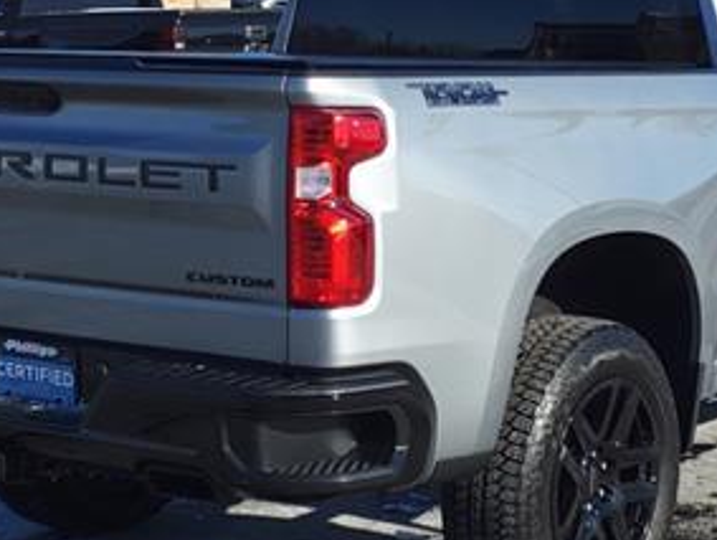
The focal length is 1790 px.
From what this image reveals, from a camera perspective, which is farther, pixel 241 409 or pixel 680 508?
pixel 680 508

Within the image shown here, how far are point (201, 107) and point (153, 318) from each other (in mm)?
515

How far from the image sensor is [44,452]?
4.42 m

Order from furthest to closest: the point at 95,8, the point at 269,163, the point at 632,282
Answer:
the point at 95,8 > the point at 632,282 > the point at 269,163

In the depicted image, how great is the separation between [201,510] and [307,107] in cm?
250

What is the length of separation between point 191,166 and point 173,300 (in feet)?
1.06

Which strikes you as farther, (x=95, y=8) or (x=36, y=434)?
(x=95, y=8)

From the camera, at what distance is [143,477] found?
4.27 m

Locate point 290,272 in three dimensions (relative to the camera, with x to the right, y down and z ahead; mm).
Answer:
(-150, 5, 3939)

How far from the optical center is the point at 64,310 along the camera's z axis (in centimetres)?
436

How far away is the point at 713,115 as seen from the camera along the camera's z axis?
5054 mm

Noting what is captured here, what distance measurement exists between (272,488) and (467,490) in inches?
23.4

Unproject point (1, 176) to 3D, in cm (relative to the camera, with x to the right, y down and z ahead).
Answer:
(-88, -23, 445)

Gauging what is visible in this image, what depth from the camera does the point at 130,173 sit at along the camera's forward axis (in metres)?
4.16

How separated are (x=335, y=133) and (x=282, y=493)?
81 centimetres

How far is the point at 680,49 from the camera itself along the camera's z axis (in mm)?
5383

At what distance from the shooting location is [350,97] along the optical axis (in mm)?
3910

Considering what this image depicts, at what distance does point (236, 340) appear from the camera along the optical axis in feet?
13.3

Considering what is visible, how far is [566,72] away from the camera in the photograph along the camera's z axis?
471 centimetres

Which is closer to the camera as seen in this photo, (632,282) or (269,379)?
(269,379)

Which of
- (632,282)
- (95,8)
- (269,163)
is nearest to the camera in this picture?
(269,163)

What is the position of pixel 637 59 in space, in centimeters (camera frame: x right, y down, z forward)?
(86, -65, 550)

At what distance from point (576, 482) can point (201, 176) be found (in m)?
1.33
